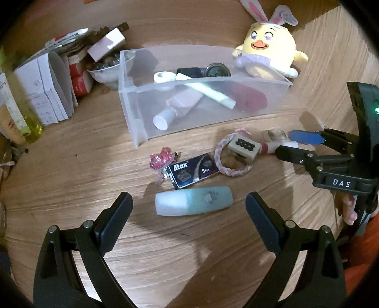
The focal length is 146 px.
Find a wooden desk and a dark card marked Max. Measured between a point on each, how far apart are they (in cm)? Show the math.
Wooden desk: pixel (189, 261), depth ≈ 10.2 cm
Dark card marked Max: pixel (193, 170), depth ≈ 14.8 cm
Difference across the image ≈ 7.7 cm
Depth difference = 14.8 − 10.2 = 4.6 cm
Distance = √(difference across the image² + depth difference²) = √(7.7² + 4.6²) = 9.0 cm
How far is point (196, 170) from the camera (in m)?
0.148
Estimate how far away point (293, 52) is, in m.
0.218
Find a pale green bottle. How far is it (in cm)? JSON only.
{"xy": [193, 201], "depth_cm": 12.2}
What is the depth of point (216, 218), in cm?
12.7
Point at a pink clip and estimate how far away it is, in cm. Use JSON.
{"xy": [160, 159], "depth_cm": 15.5}
